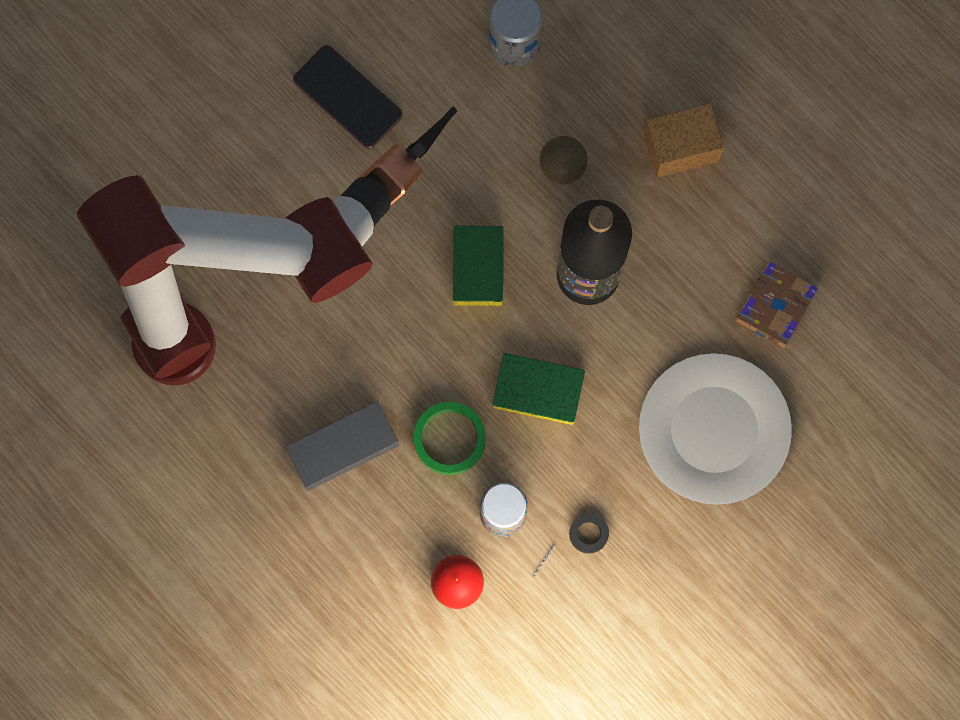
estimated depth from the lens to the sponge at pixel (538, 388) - 2.86 meters
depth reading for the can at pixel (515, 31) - 2.87 meters
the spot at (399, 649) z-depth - 2.82 meters
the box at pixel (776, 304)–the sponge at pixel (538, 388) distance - 0.35 meters
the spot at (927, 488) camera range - 2.86 meters
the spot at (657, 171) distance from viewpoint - 2.92 meters
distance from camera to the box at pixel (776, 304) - 2.89 meters
